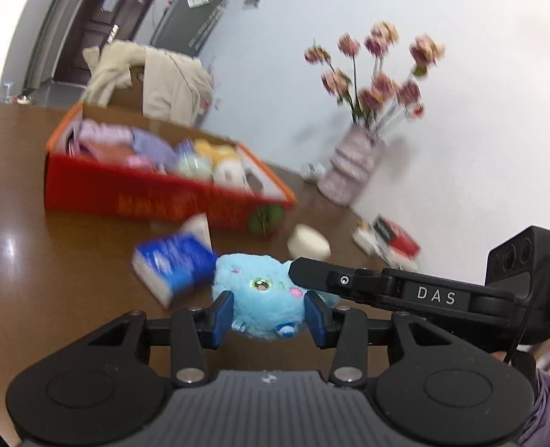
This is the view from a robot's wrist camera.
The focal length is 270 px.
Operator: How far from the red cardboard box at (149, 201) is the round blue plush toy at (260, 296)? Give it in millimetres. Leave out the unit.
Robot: 195
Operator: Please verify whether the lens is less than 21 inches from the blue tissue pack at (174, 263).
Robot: yes
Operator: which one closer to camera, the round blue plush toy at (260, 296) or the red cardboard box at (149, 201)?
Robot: round blue plush toy
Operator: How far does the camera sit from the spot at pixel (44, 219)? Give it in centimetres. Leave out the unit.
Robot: 20.0
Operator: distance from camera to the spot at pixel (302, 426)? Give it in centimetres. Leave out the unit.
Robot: 4.2
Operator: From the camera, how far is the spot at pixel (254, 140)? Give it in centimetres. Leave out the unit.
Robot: 136.4
